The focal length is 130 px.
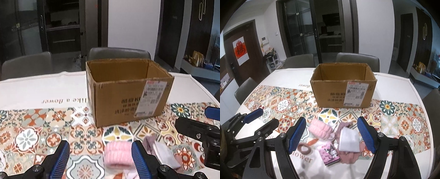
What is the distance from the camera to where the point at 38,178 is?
58mm

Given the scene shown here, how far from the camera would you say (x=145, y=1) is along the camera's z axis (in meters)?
1.18

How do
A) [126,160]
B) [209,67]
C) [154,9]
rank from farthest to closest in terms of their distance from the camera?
1. [209,67]
2. [154,9]
3. [126,160]

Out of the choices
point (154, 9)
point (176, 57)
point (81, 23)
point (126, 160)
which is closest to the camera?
point (126, 160)

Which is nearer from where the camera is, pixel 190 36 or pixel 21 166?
pixel 21 166

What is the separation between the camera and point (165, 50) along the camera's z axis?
3189 millimetres

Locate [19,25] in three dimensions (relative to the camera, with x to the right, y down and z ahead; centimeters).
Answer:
(-106.7, -85.4, 119.3)

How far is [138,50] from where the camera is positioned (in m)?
0.74

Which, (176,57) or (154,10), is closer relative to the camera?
(154,10)

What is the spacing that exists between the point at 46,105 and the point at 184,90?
638 millimetres

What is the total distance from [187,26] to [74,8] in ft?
8.94

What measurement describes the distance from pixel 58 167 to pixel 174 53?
10.597ft

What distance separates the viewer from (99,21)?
1337 mm

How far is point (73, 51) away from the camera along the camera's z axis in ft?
10.67

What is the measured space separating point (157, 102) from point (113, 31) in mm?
1192

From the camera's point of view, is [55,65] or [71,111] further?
[55,65]

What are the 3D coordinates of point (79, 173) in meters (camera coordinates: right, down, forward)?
(-0.067, 0.189, 0.246)

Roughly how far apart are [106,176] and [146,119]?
227mm

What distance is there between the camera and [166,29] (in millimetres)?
2953

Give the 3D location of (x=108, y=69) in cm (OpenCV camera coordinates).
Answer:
(-0.5, -6.8, 43.4)

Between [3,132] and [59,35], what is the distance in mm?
3218

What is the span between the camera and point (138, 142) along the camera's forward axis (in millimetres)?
106

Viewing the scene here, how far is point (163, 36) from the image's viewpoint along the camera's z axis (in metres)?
3.21
